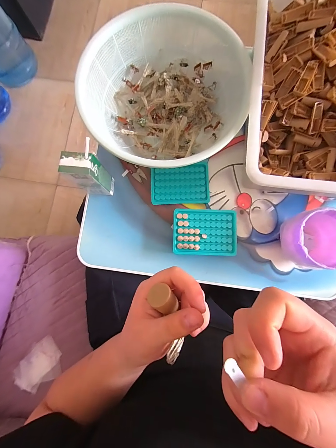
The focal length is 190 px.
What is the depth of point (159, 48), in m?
0.362
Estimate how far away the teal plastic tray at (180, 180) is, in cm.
44.3
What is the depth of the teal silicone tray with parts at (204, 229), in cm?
40.8
